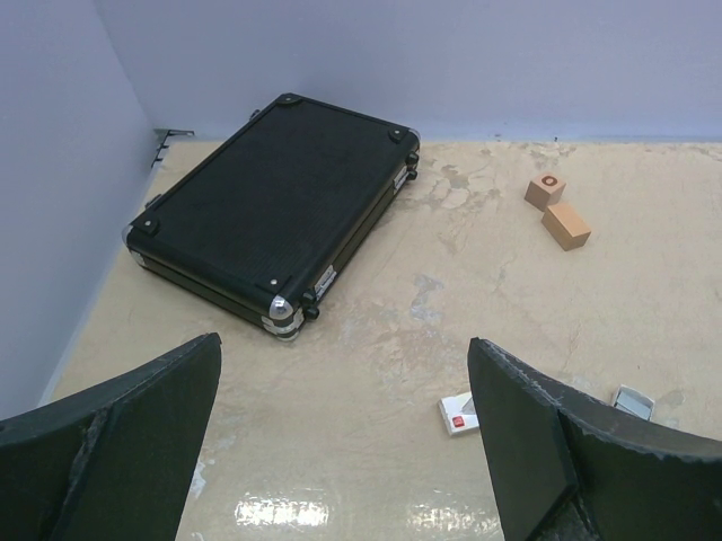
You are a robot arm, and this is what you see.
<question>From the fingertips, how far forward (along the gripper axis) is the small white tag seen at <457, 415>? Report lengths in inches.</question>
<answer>approximately 2.9 in</answer>
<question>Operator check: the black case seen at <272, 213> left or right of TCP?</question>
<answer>left</answer>
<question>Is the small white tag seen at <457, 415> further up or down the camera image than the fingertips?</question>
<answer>down</answer>
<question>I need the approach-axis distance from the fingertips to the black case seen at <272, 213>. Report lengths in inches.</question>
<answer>approximately 10.4 in</answer>
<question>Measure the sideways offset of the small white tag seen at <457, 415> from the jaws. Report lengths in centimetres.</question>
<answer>right 8.3 cm</answer>
